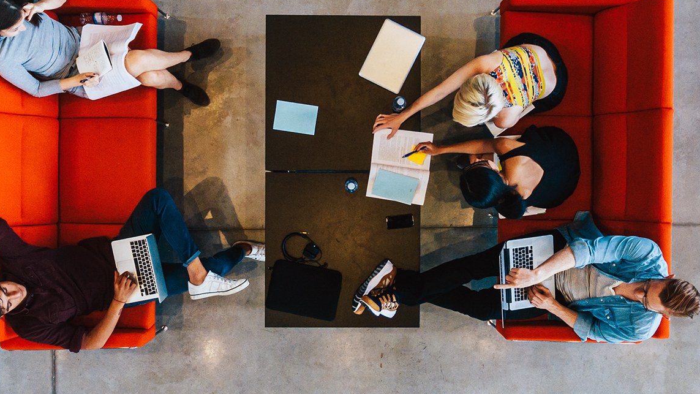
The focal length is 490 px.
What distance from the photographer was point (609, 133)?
8.95 ft

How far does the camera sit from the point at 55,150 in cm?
262

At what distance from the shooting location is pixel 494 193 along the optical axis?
2.19m

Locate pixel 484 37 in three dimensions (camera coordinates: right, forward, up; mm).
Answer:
(856, 3188, 1039)

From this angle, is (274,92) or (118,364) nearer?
(274,92)

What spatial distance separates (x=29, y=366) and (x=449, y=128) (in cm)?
306

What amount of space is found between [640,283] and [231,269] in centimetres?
218

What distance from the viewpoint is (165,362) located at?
3.13 meters

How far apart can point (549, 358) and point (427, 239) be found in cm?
107

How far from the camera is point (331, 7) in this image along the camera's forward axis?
10.1 feet

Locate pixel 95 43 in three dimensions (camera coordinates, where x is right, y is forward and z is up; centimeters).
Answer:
(-135, 246, 81)

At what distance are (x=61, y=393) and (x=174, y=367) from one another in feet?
2.35

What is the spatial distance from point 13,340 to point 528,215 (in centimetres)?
284

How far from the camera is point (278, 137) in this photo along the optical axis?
2444 mm

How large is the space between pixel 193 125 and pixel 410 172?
1481 mm

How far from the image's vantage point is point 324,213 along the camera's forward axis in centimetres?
246

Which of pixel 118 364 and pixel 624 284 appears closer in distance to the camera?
pixel 624 284

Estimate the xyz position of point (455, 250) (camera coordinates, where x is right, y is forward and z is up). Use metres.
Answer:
(0.67, 3.31, -0.34)

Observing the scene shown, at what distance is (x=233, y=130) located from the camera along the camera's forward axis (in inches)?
123

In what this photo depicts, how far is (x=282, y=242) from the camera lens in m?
2.44

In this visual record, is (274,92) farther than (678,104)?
No
